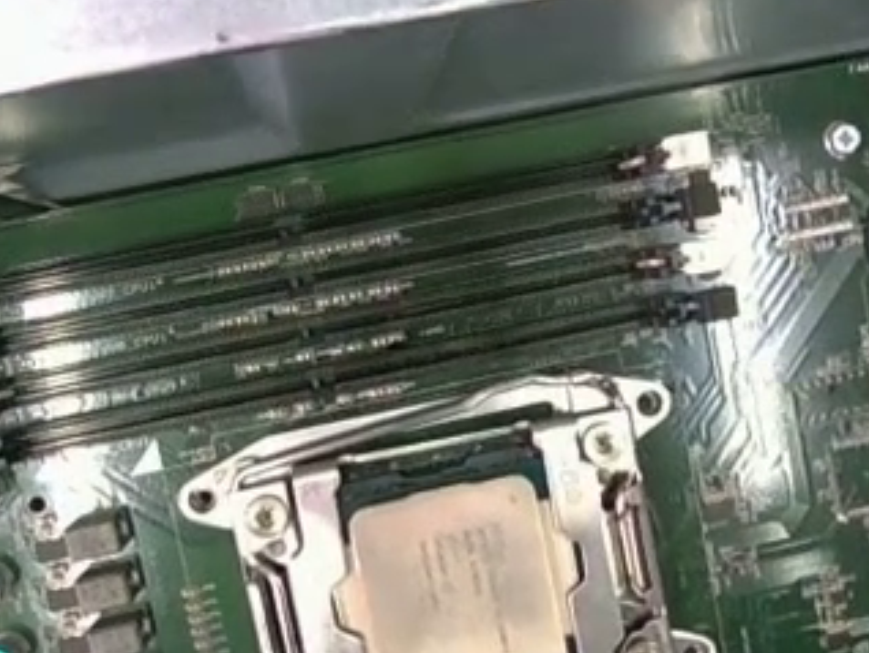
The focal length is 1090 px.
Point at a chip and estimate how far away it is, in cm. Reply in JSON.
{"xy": [452, 596], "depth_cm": 21.8}
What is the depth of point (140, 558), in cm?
21.9
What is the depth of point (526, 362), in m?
0.224
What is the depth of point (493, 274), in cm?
22.2
